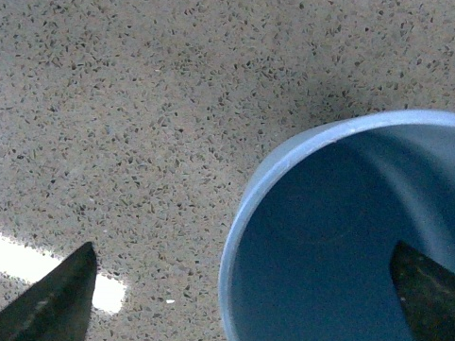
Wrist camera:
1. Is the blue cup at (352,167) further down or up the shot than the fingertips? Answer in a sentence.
The blue cup at (352,167) is further up in the shot.
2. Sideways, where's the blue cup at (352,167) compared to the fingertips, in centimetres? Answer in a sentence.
The side-to-side move that centers the gripper on the blue cup at (352,167) is 6 centimetres right.
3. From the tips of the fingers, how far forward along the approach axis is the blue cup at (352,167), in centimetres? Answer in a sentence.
For the fingertips to be even with the blue cup at (352,167), the arm must advance 8 centimetres.
